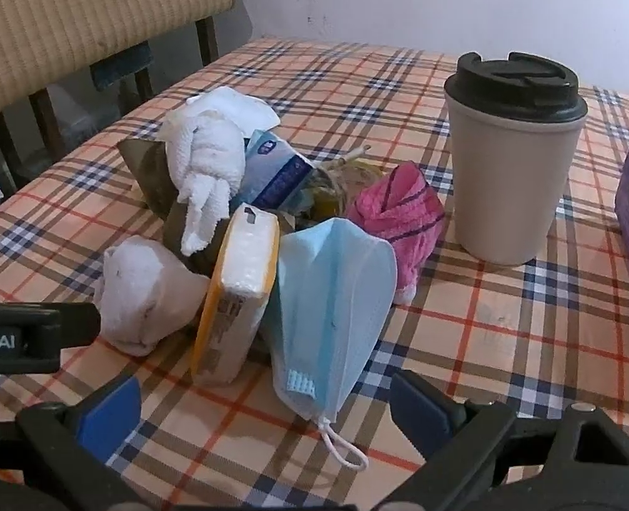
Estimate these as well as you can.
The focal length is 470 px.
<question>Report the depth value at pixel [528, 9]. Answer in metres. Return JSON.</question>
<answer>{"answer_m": 0.884}</answer>
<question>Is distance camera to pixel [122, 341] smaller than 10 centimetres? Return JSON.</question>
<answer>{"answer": false}</answer>
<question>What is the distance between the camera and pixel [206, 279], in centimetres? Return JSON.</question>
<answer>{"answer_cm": 25.1}</answer>
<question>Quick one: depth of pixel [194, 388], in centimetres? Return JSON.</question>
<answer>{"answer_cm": 22.9}</answer>
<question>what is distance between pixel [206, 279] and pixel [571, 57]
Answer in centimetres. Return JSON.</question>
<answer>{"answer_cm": 104.7}</answer>
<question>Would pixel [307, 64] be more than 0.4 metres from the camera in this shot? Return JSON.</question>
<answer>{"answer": true}</answer>
